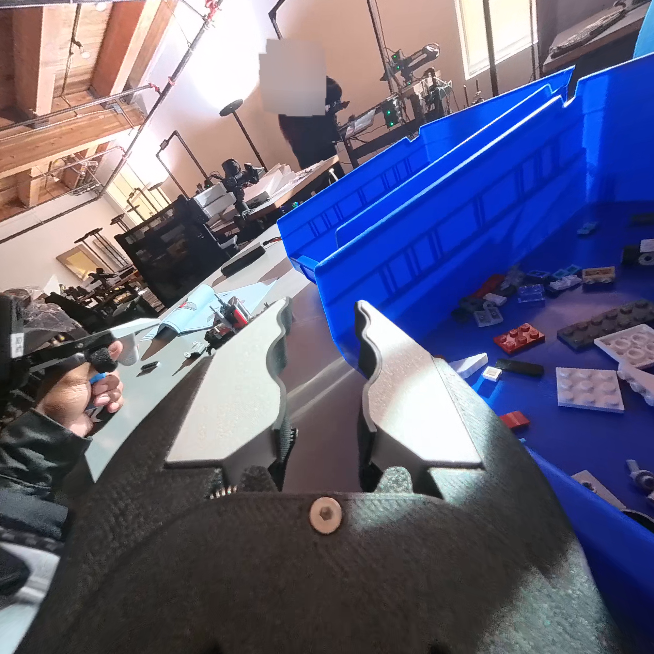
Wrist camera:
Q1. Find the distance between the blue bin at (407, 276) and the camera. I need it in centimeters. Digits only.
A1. 20.4

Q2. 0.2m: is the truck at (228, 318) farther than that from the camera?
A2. Yes

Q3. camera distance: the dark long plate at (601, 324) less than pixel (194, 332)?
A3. Yes

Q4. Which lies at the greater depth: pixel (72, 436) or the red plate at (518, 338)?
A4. pixel (72, 436)

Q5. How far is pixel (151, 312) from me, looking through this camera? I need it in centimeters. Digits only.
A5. 303.5

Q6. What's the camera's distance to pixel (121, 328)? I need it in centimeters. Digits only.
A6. 38.6

